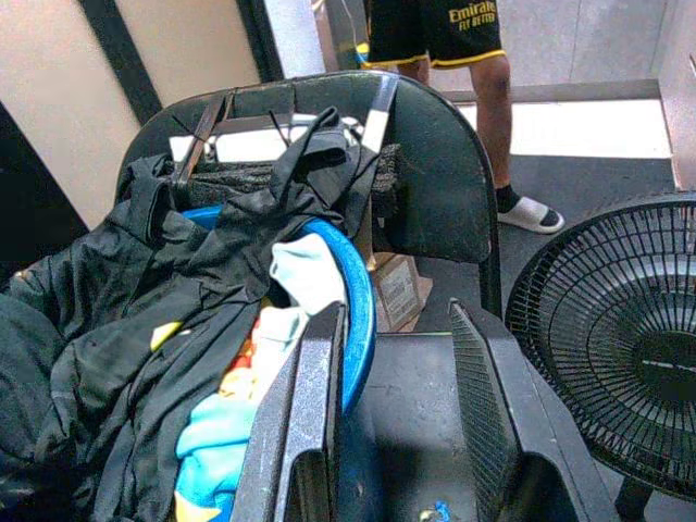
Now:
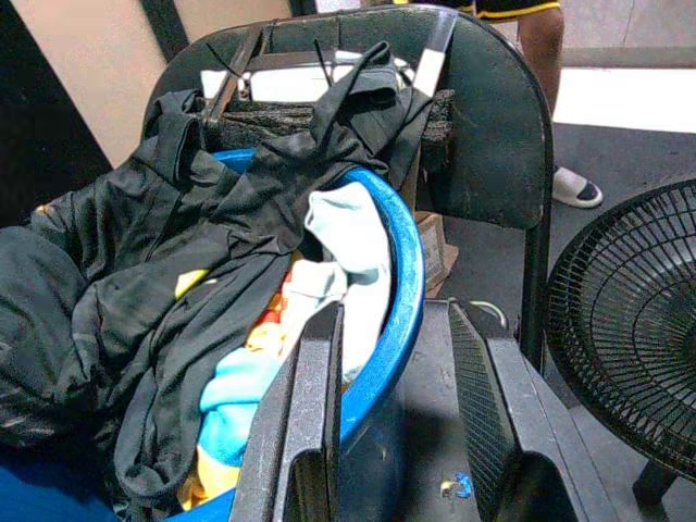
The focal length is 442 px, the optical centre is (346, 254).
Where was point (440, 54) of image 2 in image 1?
[385, 114]
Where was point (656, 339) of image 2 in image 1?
[608, 355]
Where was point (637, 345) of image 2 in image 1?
[592, 362]
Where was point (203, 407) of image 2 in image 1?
[180, 453]
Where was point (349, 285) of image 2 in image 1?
hidden
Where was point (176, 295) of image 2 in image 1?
[152, 347]
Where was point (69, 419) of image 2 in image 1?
[48, 477]
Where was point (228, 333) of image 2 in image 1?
[202, 380]
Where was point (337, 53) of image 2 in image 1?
[294, 116]
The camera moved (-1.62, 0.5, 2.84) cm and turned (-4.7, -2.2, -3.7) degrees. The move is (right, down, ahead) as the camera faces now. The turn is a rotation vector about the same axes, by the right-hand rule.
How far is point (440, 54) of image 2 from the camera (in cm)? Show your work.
In image 1: (385, 114)
Lens distortion: small
Without the rotation = (385, 114) rotated by (4.7, 2.2, 3.7) degrees = (414, 76)
Disparity in x = 414 - 440 = -26 px
Pixels from centre = 414 - 346 = 68 px
Depth = (focal length × move right - pixels from centre × move ahead) / disparity = (442 × (-1.62) - 68 × 2.84) / (-26) = (-716.04 - 193.12) / (-26) = -909.16 / (-26) = 35.0 cm
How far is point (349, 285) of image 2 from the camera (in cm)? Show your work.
In image 1: hidden, so can't triangulate
Depth by eye ≈ 29.7 cm
